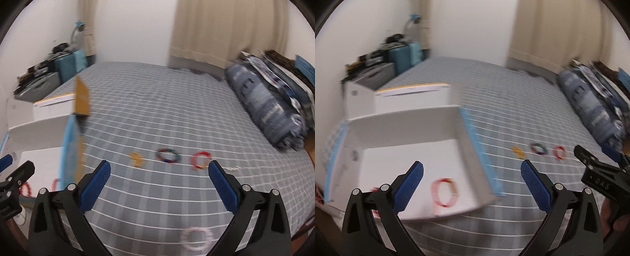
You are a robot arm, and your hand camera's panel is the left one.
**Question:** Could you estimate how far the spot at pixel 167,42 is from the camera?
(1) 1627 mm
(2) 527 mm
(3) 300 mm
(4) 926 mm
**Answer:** (4)

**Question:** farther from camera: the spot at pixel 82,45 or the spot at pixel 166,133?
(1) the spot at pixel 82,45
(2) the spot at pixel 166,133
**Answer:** (1)

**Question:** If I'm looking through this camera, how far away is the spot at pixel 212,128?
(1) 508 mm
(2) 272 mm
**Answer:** (1)

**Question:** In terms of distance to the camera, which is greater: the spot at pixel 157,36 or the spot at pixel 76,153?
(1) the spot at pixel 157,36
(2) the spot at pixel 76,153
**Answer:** (1)

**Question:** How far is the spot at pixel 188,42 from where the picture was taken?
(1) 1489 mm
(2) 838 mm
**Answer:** (2)

